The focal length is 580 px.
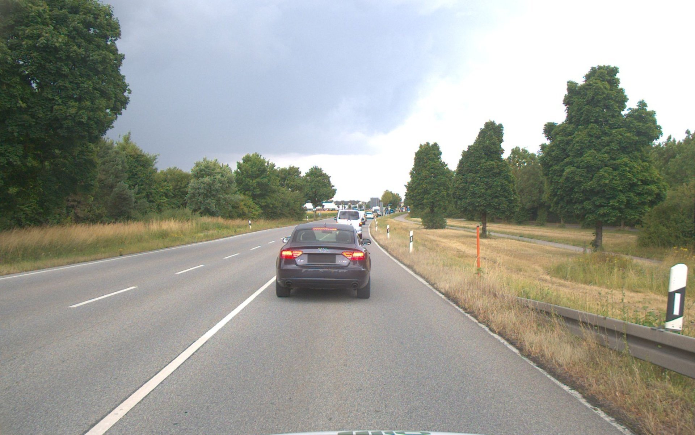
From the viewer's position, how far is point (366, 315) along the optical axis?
369 inches

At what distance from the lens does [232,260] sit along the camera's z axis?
68.7 ft

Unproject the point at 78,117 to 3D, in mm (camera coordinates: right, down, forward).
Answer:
(-9533, -3172, 20255)

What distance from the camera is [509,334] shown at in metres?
7.82

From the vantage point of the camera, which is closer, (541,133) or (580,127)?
(580,127)

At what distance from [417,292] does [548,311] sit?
15.6 ft

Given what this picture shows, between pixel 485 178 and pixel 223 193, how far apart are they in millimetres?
26809

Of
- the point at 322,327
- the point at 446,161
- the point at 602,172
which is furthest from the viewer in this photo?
the point at 446,161

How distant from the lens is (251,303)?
10481 millimetres

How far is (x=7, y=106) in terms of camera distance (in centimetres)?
1890

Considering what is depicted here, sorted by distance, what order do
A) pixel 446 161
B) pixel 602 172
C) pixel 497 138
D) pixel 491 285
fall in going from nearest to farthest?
pixel 491 285 < pixel 602 172 < pixel 497 138 < pixel 446 161

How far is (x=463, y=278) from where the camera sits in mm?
13214

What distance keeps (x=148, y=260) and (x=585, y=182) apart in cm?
2304

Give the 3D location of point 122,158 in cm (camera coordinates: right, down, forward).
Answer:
(-1764, -406, 4472)

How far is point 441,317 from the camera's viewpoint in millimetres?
9230

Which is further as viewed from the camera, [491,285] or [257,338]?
[491,285]

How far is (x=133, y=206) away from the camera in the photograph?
43.9m

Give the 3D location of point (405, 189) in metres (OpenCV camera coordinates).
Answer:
(6.69, -3.05, 74.95)

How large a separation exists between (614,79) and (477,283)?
26564 millimetres

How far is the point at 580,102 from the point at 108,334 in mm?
31165

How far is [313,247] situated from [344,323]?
1.99m

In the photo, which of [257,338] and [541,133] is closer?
[257,338]

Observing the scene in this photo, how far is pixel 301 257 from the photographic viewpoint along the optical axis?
10.2m
